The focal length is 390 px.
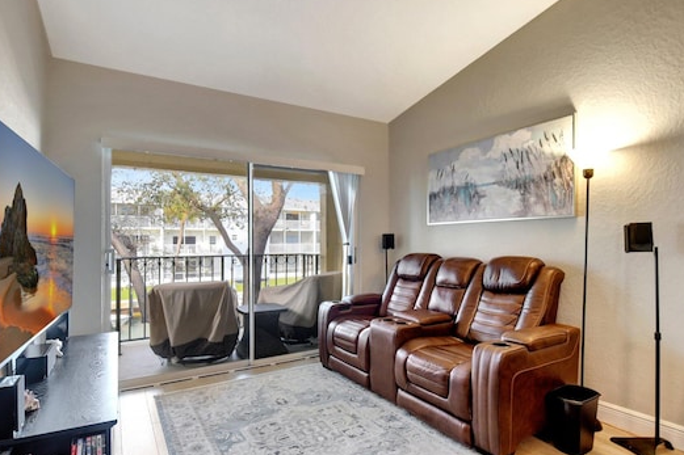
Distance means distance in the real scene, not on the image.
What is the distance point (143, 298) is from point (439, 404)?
8.57 ft

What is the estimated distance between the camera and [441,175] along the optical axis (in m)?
3.90

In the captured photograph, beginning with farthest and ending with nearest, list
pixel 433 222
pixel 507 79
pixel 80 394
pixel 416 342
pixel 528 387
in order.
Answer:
pixel 433 222
pixel 507 79
pixel 416 342
pixel 528 387
pixel 80 394

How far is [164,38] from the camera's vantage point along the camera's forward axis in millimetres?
2939

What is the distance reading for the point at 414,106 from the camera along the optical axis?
4.35 m

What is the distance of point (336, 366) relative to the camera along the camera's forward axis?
11.2 ft

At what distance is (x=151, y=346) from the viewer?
11.4 ft

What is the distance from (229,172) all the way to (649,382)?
3.60 m

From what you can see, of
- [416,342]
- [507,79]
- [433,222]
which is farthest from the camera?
[433,222]

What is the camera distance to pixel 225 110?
12.1ft

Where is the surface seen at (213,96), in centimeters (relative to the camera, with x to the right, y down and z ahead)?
(-119, -120, 362)

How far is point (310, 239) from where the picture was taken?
417 centimetres

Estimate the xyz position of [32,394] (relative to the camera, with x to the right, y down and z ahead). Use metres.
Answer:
(-1.29, 0.70, 1.60)

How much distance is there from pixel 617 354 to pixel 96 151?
4.13m

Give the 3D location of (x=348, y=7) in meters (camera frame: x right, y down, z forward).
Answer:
(0.05, -1.56, 2.80)

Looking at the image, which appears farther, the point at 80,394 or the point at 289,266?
the point at 289,266

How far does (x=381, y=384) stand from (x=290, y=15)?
2.78 metres

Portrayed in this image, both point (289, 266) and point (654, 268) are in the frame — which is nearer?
point (654, 268)

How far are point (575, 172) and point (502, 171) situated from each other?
60 centimetres

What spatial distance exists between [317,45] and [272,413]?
112 inches

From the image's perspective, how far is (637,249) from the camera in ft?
7.63

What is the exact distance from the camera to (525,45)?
3.21 meters

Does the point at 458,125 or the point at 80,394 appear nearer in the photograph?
the point at 80,394
